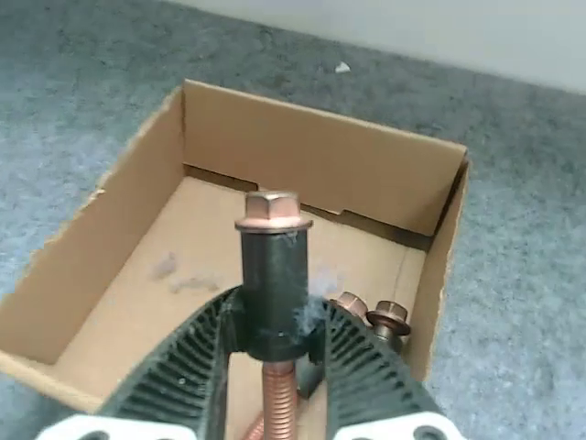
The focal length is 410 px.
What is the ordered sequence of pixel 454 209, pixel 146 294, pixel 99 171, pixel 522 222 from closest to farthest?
1. pixel 454 209
2. pixel 146 294
3. pixel 522 222
4. pixel 99 171

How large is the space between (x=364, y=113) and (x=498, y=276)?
0.442 ft

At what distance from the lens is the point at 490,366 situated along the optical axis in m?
0.186

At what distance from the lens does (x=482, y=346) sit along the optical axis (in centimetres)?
19.1

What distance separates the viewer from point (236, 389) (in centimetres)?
18.1

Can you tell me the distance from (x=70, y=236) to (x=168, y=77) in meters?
0.171

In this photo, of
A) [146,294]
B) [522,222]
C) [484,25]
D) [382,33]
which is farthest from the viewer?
[382,33]

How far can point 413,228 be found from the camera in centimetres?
21.3

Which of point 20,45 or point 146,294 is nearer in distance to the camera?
point 146,294

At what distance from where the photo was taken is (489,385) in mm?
182

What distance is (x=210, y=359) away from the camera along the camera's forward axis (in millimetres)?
94

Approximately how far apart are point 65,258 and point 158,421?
125mm

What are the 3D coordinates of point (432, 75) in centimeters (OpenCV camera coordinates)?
(9.4, -10.5, 29.9)

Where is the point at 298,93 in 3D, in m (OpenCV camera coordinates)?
(-0.003, -0.090, 0.292)

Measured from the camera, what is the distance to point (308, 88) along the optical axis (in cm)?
29.5

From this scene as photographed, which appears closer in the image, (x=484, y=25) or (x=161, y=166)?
(x=161, y=166)

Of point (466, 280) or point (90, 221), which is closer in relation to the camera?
point (90, 221)

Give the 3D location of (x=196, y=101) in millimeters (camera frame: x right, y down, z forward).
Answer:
(-56, -63, 219)

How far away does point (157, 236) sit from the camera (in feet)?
0.738

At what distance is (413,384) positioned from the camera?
86 millimetres

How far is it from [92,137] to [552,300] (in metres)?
0.286

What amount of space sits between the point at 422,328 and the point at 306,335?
0.238ft

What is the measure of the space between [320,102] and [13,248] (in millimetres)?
205
